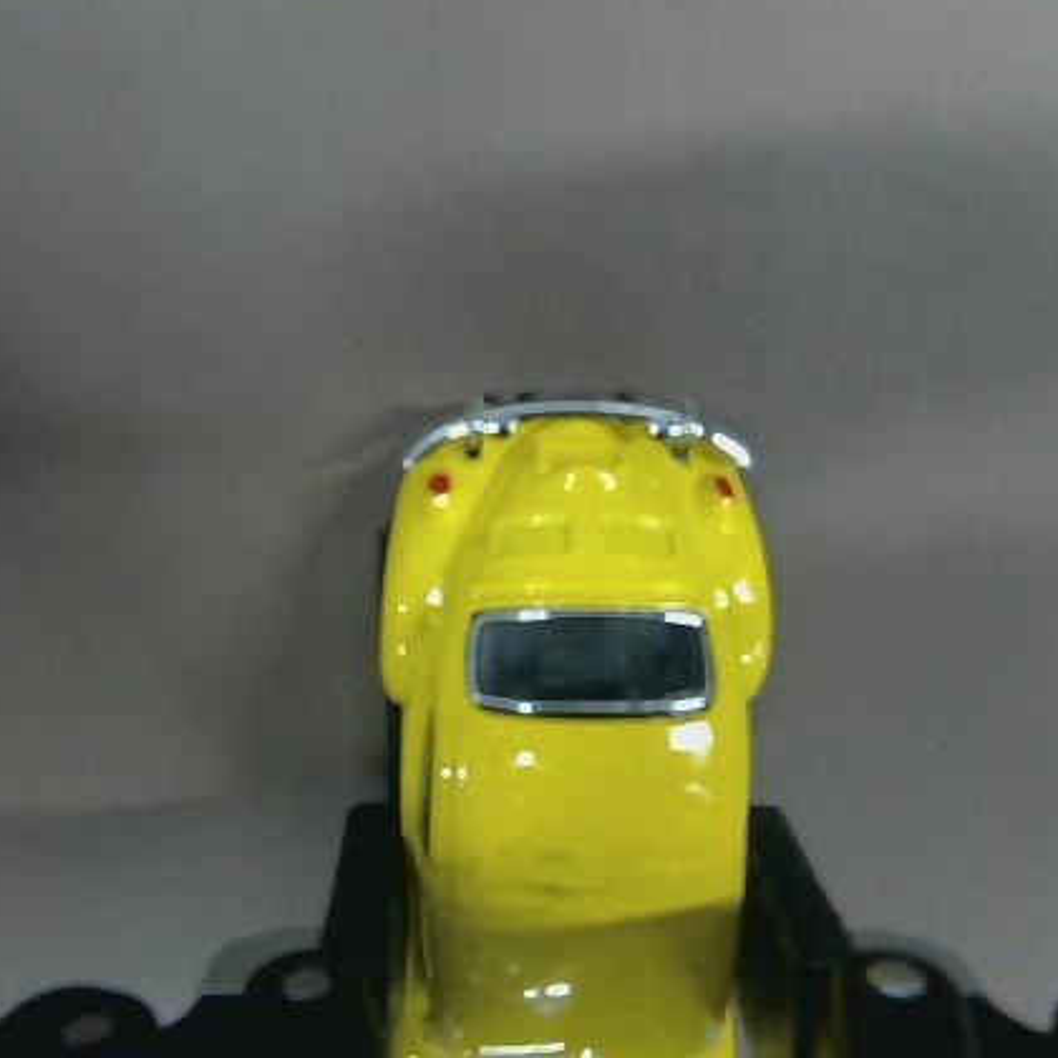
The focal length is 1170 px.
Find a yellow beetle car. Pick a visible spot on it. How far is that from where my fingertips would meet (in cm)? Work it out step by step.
Where the fingertips would meet: at (560, 875), depth ~ 16.0 cm
Yellow beetle car: at (578, 593), depth ~ 13.2 cm
Forward = object depth - fingertip depth = 13.2 - 16.0 = -2.8 cm
Right of the fingertips ~ 0.0 cm
Down from the fingertips ~ -4.2 cm
Straight-line distance = sqrt(forward**2 + right**2 + down**2) = sqrt((-2.8)**2 + 0.0**2 + (-4.2)**2) = 5.0 cm
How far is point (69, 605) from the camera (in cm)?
14.7
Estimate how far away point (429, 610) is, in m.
0.136
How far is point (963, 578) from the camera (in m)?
0.157
